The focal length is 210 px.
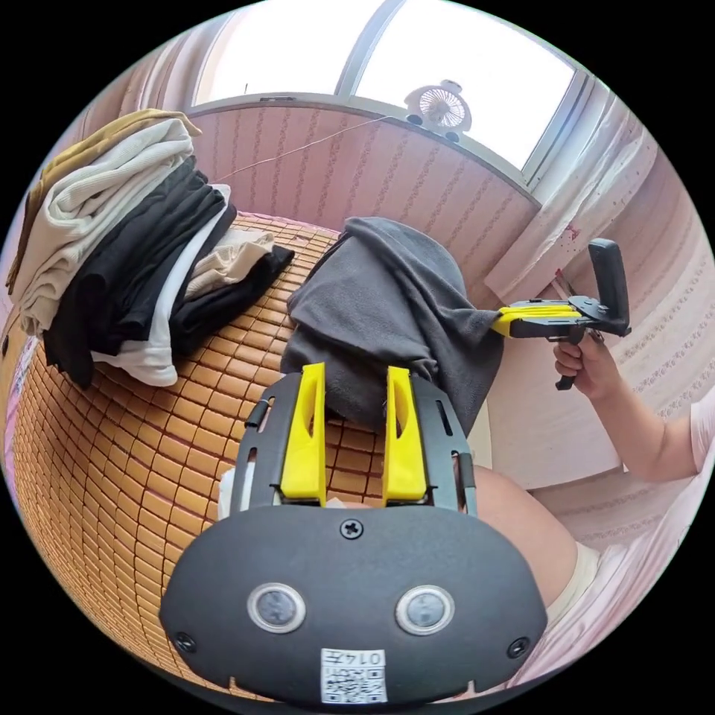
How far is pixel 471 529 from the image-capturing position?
0.04 metres

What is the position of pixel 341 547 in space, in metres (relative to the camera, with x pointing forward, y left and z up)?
(0.041, 0.005, -0.047)

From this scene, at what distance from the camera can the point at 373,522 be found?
4.7cm

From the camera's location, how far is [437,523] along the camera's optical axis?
4.6 centimetres

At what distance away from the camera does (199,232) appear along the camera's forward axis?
24.1cm

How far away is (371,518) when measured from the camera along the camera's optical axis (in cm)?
4.8

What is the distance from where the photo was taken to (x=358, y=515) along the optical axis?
0.161 ft

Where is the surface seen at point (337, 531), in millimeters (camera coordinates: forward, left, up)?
(45, 6, -44)

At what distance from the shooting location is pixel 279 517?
4.7 centimetres

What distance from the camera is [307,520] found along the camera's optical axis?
47mm

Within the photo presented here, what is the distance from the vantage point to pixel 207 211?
9.50 inches

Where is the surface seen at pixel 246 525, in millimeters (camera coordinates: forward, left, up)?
(43, 32, -45)
